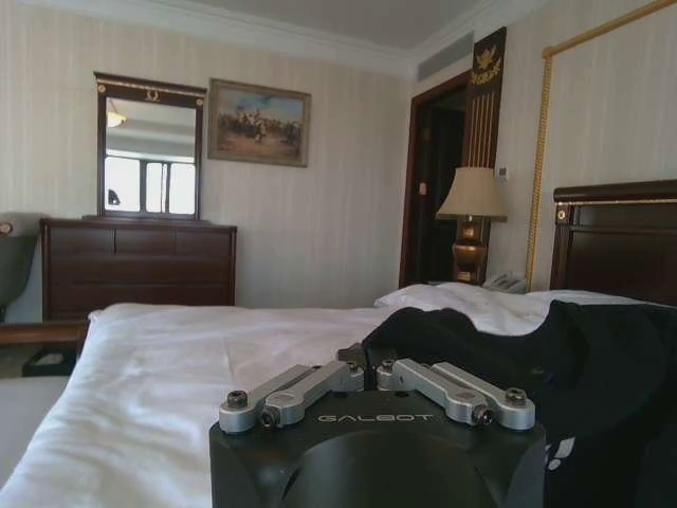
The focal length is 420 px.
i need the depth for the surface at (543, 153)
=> 2335 mm.
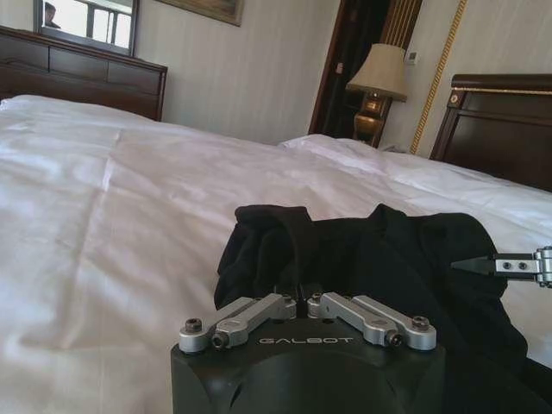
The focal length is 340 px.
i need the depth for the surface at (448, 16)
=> 2130 mm.
